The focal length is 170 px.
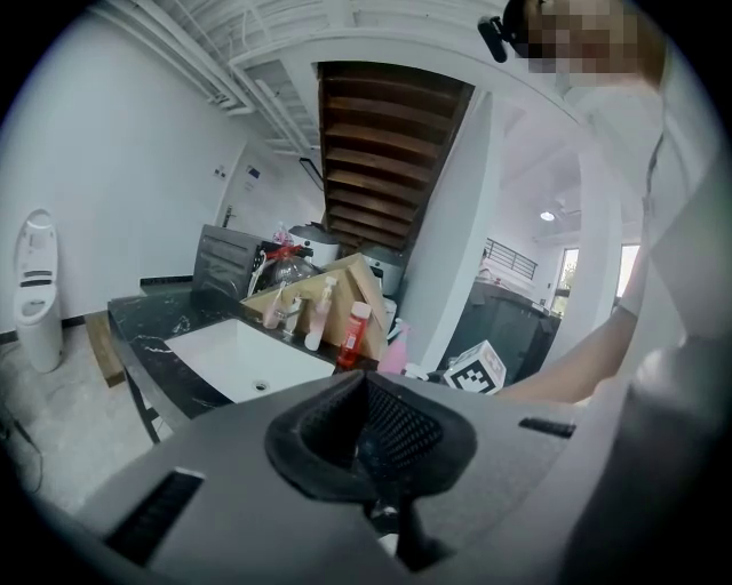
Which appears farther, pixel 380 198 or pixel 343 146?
pixel 380 198

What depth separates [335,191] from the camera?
2.228 meters

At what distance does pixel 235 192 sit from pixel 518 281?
179.85 inches

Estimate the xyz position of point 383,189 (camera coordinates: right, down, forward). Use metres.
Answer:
(0.217, -1.204, 1.896)

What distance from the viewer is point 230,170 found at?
5.777 feet

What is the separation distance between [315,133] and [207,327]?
2845 mm

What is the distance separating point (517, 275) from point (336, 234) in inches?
120.17

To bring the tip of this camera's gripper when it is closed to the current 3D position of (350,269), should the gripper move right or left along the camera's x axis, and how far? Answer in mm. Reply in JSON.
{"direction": "left", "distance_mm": 58}

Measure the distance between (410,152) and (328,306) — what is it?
1.769 m

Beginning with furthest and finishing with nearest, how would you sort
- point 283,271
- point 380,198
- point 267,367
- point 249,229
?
point 249,229 → point 380,198 → point 283,271 → point 267,367

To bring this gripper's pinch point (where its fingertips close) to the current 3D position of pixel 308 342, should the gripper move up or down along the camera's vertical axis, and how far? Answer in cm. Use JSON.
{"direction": "down", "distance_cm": 13.5}

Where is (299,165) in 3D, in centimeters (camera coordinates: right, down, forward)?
(-133.4, -248.8, 288.7)

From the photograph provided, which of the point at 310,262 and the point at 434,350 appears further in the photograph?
the point at 310,262

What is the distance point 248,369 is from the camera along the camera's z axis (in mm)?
523

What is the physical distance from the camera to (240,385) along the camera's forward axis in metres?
0.450

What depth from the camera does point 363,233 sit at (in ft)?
8.879

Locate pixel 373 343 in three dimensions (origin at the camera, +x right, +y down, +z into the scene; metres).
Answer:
(0.031, 0.218, 0.668)

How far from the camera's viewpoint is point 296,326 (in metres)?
0.653

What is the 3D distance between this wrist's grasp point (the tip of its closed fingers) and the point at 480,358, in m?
0.196

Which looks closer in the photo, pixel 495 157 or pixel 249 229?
pixel 495 157

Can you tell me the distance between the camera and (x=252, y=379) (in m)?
0.499

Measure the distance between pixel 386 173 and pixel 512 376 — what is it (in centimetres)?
225.4

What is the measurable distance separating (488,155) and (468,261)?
25.64 inches

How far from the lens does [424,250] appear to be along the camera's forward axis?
5.915 ft

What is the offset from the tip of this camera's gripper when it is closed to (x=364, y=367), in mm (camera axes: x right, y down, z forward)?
(-13, 224, 464)

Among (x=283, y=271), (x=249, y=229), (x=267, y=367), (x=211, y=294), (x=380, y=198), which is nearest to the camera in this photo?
(x=267, y=367)

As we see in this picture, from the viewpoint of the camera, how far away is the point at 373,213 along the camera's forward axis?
2412 millimetres
